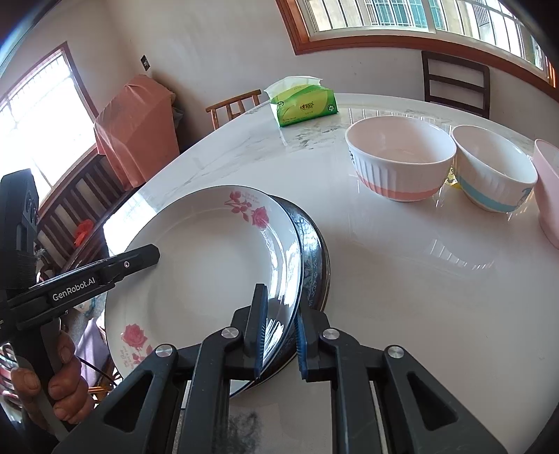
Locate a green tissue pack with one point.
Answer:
(302, 101)

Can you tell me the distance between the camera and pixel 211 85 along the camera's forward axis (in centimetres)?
139.5

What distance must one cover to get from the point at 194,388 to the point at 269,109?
671 millimetres

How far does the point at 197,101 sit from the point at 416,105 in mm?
1949

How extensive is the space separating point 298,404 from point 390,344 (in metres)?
0.074

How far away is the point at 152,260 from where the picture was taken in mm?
170

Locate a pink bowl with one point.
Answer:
(547, 189)

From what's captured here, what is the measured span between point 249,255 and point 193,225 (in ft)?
0.214

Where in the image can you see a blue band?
[492,202]

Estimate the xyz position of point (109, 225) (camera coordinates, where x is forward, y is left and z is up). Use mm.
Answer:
(401, 409, 29)

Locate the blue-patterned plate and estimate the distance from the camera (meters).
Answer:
(314, 265), 0.146 meters

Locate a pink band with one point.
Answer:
(398, 194)

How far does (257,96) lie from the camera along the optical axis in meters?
1.223

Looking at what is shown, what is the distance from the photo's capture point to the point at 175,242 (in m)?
0.183

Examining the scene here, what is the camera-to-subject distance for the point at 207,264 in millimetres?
170

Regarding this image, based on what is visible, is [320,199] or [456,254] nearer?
[456,254]

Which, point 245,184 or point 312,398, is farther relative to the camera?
point 245,184

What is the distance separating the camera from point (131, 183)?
5.979 feet

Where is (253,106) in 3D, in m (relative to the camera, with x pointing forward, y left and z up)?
(1.303, 0.176, 0.917)

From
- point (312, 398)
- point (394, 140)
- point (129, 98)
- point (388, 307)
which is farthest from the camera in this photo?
point (129, 98)

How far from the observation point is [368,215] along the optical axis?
0.198 metres

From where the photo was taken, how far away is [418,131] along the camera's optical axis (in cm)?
18.7
